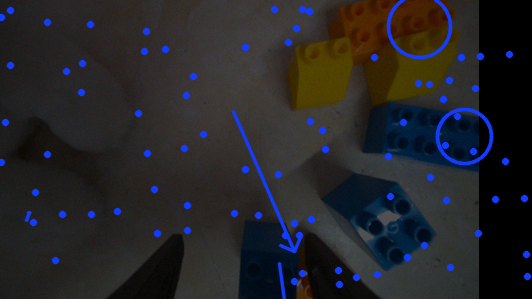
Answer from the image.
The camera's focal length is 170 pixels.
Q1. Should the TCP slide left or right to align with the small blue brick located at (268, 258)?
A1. right

